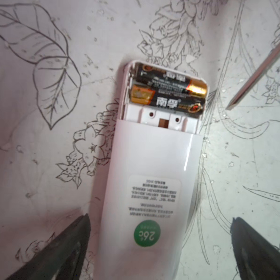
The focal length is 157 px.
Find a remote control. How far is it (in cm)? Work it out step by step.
Pixel: (150, 169)
Endpoints: (109, 168), (196, 182)
Span in pixels = sqrt((196 - 109)^2 + (182 - 168)^2) = 88 px
True span ≈ 5.2 cm
Distance from the camera = focal length * true span / span in pixels = 157 * 5.2 / 88 = 9.3 cm
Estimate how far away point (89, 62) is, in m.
0.096
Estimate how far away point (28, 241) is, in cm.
9.8
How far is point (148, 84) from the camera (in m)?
0.089
